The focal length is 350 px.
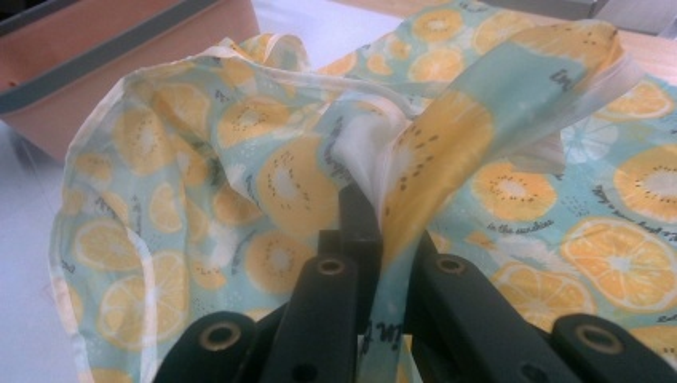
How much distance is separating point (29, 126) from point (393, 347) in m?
0.346

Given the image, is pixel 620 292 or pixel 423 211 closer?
pixel 423 211

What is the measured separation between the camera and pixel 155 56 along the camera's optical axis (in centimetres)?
31.7

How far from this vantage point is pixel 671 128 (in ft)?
0.672

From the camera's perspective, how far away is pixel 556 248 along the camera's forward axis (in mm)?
188

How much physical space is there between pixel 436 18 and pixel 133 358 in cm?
36.1

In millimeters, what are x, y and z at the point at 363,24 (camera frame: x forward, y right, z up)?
(394, 29, 189)

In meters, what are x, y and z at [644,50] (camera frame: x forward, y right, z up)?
(0.298, 0.264, 0.122)

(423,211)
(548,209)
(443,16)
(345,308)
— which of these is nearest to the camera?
(345,308)

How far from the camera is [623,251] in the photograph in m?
0.180

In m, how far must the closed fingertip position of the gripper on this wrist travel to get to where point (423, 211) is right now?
0.033

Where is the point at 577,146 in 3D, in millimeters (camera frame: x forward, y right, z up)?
(223, 155, 29)

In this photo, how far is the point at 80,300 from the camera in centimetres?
20.3

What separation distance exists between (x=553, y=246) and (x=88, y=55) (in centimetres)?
36.1

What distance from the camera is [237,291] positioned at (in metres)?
0.206

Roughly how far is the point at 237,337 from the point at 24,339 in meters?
0.259

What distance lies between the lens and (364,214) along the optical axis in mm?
91

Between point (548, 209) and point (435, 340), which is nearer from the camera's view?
point (435, 340)

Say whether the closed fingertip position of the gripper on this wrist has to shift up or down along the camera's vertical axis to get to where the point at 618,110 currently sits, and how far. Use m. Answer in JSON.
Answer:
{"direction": "up", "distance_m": 0.057}

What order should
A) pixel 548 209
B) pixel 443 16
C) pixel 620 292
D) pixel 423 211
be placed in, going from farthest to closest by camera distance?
pixel 443 16 → pixel 548 209 → pixel 620 292 → pixel 423 211

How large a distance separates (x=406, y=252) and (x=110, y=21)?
1.804 feet

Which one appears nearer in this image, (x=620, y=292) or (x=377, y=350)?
(x=377, y=350)

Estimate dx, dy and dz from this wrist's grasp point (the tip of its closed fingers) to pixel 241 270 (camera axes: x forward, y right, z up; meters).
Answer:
(0.100, -0.068, -0.042)

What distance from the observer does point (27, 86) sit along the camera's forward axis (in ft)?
0.863

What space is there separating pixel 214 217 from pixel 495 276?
0.174 meters

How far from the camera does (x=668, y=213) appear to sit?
7.34 inches

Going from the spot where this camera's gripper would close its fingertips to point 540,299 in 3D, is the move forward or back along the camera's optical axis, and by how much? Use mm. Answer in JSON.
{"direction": "forward", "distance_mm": 62}
